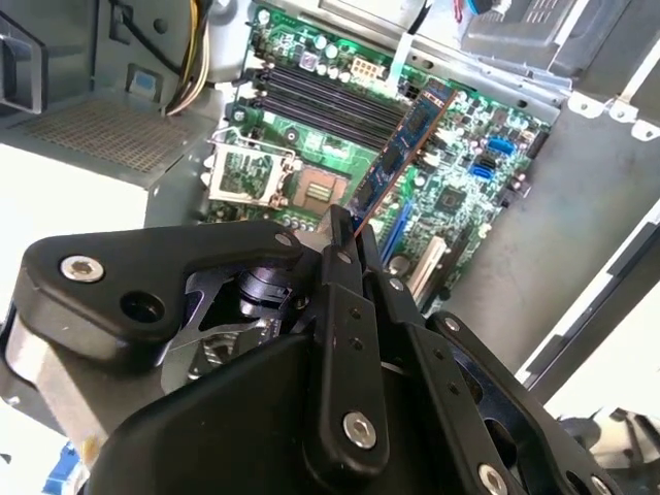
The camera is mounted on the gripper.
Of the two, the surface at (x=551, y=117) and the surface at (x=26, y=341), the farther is the surface at (x=551, y=117).
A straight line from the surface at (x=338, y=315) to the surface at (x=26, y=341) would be 5.7cm long.
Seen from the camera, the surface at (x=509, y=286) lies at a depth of 32.5cm.
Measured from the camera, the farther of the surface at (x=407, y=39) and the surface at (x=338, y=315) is the surface at (x=407, y=39).
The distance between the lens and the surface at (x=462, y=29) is 30.2cm.
